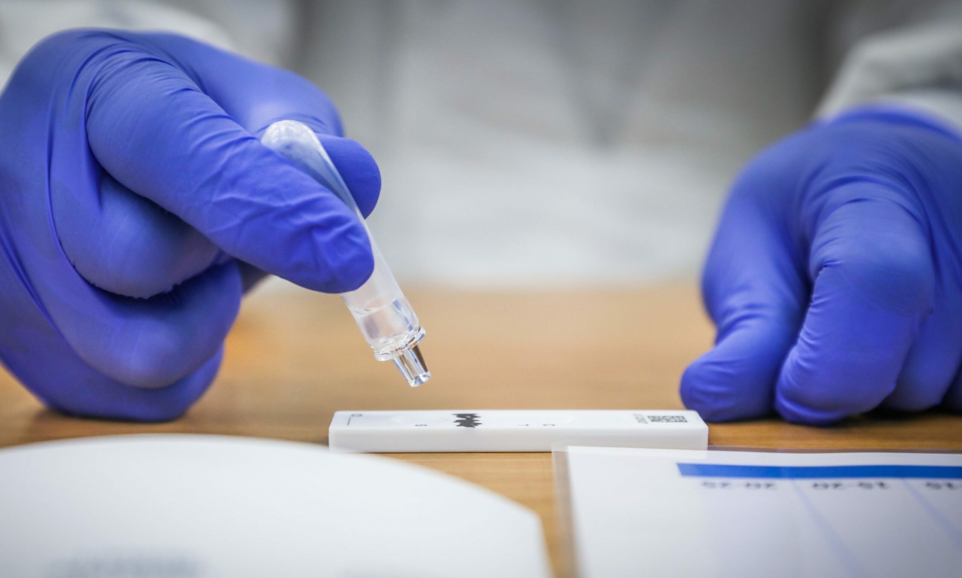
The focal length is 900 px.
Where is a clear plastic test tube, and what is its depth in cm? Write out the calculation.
Pixel: (382, 286)
Opposite edges: (287, 120), (420, 384)
Span in the image = sqrt((420 - 287)^2 + (384 - 120)^2) = 296 px
Physical span: about 5.4 cm
Distance = focal length * physical span / span in the image = 900 * 5.4 / 296 = 16.4 cm
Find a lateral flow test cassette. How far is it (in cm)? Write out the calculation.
Pixel: (516, 430)
Opposite edges: (328, 433), (706, 427)
Span in the image = sqrt((706 - 328)^2 + (433 - 427)^2) = 378 px
Physical span: about 7.1 cm
Distance = focal length * physical span / span in the image = 900 * 7.1 / 378 = 16.9 cm
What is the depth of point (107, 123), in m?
0.165
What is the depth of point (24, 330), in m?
0.185
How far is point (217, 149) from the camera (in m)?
0.156
